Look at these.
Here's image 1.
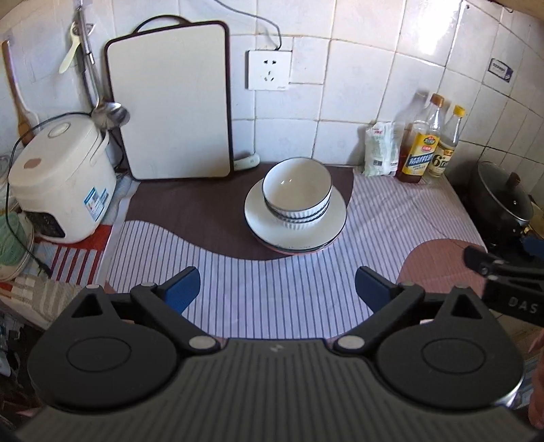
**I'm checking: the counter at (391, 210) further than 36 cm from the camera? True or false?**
true

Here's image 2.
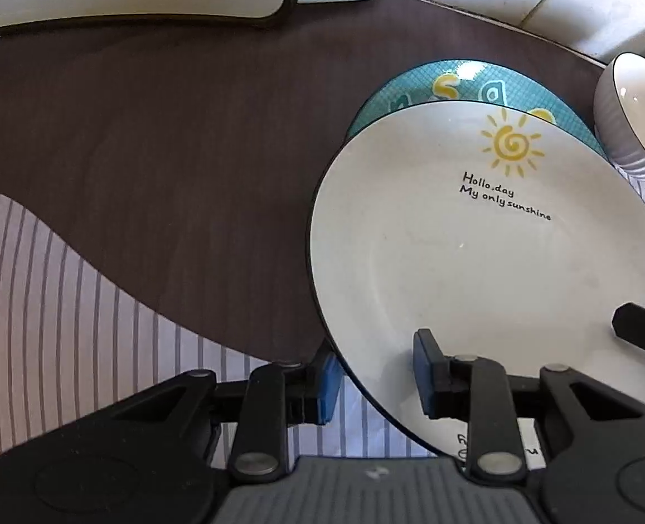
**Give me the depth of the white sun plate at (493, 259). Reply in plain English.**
The white sun plate at (493, 259) has a depth from the camera of 18.2 cm.

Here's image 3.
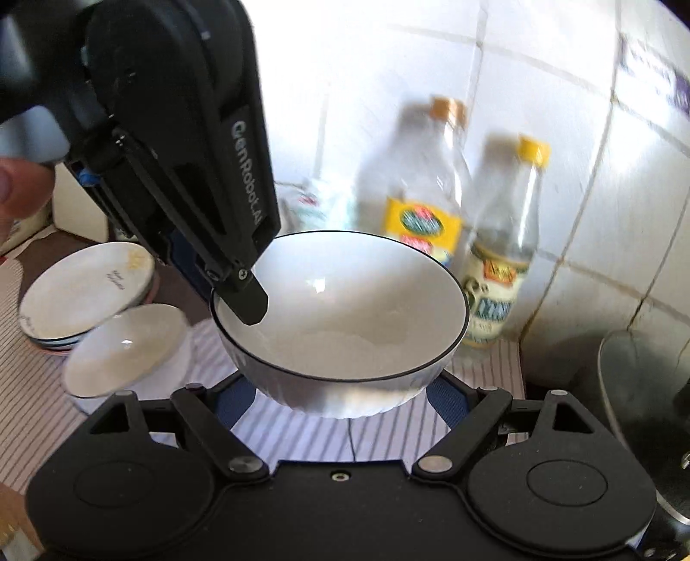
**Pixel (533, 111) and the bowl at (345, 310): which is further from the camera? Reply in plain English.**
Out of pixel (533, 111) and the bowl at (345, 310), the one further from the camera is pixel (533, 111).

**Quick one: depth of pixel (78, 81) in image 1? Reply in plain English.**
The camera's distance to pixel (78, 81) in image 1 comes out to 40.8 cm.

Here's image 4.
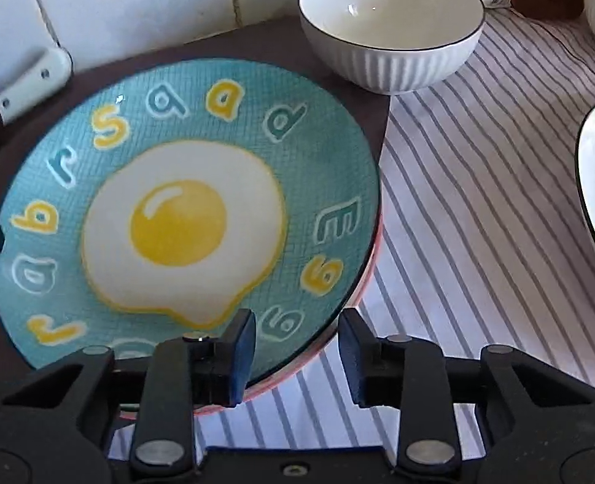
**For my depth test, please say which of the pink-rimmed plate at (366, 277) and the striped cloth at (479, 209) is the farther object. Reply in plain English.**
Comparing how far the pink-rimmed plate at (366, 277) and the striped cloth at (479, 209) are from the camera, the farther is the striped cloth.

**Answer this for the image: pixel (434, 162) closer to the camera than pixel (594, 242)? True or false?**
false

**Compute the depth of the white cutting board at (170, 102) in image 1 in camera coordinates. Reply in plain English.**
The estimated depth of the white cutting board at (170, 102) in image 1 from the camera is 47.3 cm.

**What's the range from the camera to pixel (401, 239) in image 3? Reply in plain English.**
The camera is separated from pixel (401, 239) in image 3 by 28.6 cm.

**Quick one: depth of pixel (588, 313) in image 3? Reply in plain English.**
The range from the camera to pixel (588, 313) in image 3 is 31.6 cm.

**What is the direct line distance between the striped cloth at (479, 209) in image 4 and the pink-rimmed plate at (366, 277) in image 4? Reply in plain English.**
Between the striped cloth at (479, 209) in image 4 and the pink-rimmed plate at (366, 277) in image 4, the distance is 9.8 cm.

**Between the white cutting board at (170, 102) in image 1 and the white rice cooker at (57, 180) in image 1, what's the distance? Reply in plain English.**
Measured point to point, the white cutting board at (170, 102) in image 1 and the white rice cooker at (57, 180) in image 1 are 28.1 cm apart.

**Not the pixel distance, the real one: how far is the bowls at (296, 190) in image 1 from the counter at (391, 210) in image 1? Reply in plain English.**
In the real scene, the bowls at (296, 190) in image 1 and the counter at (391, 210) in image 1 are separated by 27.7 cm, point to point.

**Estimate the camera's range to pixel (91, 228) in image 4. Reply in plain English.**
Seen from the camera, pixel (91, 228) in image 4 lies at a depth of 22.7 cm.

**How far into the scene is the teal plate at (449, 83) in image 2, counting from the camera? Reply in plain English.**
The camera's distance to the teal plate at (449, 83) in image 2 comes out to 22.3 cm.

